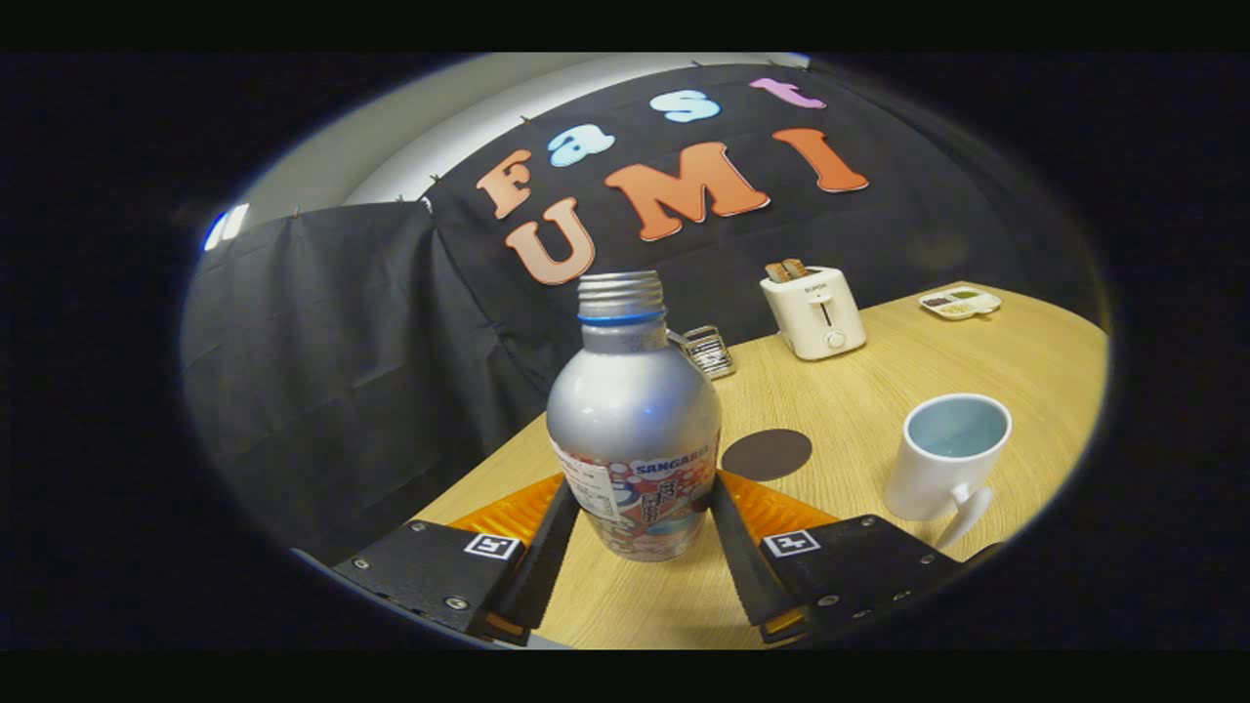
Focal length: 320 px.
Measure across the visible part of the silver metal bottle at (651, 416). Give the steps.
True size ≈ 6.1 cm
Endpoints: (547, 416), (720, 416)
Size in pixels = 720 - 547 = 173 px
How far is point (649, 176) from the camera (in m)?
0.809
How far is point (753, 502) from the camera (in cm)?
10.6
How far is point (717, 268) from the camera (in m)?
0.852
